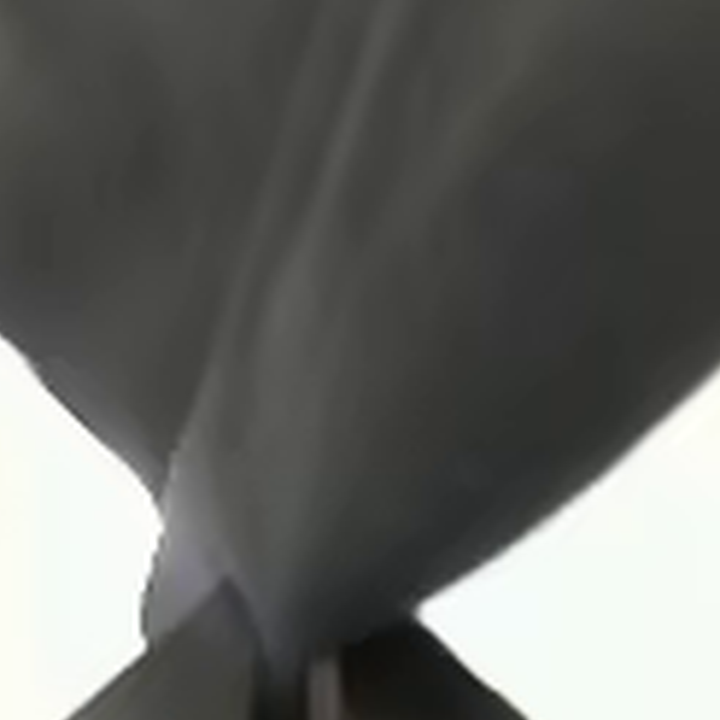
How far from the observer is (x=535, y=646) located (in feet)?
1.095

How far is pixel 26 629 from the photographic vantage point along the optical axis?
1.551 ft

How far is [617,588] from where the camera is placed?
31.9 cm

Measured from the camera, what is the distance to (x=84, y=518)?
0.444m

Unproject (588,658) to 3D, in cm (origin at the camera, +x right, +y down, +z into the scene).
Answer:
(5.4, 7.1, 32.5)

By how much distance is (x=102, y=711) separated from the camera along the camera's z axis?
142mm

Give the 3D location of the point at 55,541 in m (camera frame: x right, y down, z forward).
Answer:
(-0.105, 0.063, 0.457)

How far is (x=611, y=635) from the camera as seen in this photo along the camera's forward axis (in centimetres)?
32.1

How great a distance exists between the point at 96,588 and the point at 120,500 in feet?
0.113

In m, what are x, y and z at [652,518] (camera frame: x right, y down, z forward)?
(0.067, 0.036, 0.311)

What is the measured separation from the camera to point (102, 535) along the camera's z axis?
0.439m

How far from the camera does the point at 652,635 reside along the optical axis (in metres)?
0.315

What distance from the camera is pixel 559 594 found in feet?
1.077
